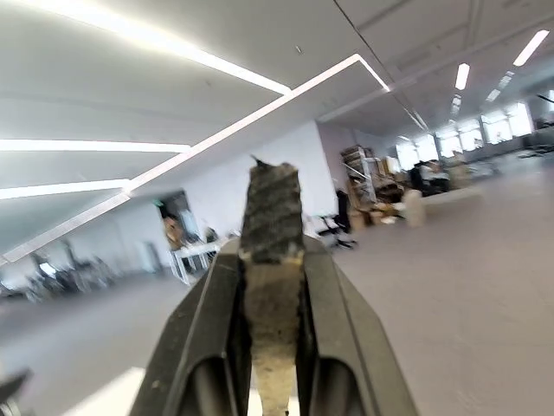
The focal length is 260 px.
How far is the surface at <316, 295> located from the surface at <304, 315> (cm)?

0.6

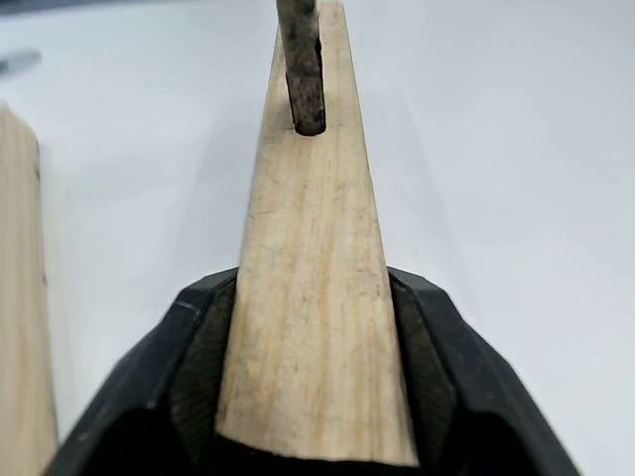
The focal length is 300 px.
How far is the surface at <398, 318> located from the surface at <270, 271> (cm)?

3.7

